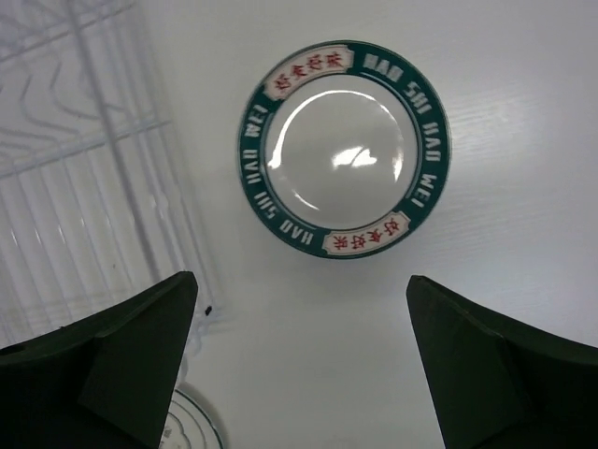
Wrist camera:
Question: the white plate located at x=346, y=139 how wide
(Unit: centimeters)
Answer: 17.8 cm

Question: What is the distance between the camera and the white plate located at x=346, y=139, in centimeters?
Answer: 31.8 cm

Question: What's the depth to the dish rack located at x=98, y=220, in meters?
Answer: 0.390 m

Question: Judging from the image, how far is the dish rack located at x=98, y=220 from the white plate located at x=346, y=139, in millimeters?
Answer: 275 mm

